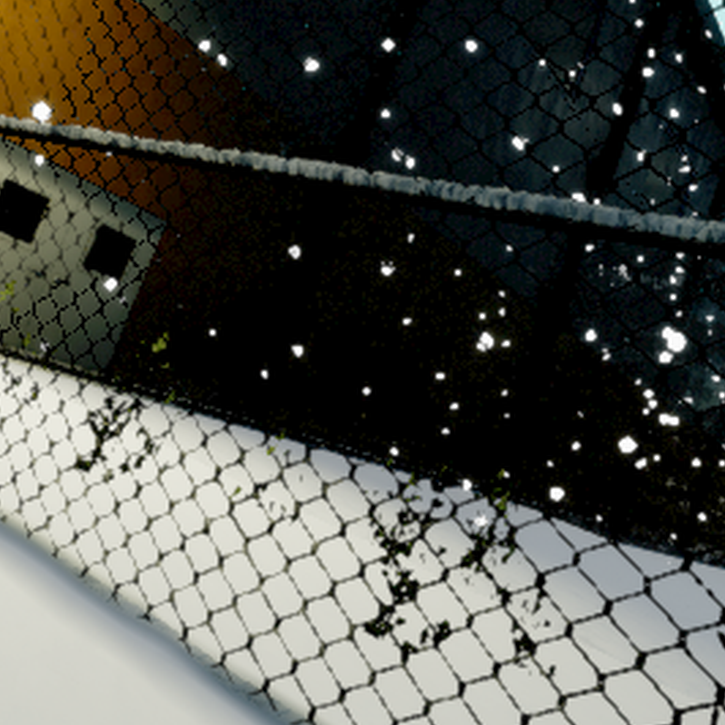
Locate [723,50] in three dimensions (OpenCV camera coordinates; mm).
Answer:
(836, -722, 1920)

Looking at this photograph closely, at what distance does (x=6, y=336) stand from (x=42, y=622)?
419 inches

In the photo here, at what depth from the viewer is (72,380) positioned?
11566 millimetres

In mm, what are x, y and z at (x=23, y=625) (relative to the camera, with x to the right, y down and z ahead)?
(-802, 620, 2182)

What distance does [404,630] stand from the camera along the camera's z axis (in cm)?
353

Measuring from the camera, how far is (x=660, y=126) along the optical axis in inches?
1042

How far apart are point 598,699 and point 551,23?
65.6 ft

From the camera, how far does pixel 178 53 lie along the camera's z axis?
12.7 metres

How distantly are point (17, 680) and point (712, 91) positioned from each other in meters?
31.2

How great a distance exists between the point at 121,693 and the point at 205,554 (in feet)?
5.36

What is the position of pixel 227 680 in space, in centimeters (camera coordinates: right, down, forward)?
(-33, 80, 229)

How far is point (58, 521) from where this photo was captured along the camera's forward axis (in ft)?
10.7

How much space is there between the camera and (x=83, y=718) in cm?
181

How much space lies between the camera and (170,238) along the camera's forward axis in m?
13.5

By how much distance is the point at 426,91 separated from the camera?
17369 mm

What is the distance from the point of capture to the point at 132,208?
1303 centimetres
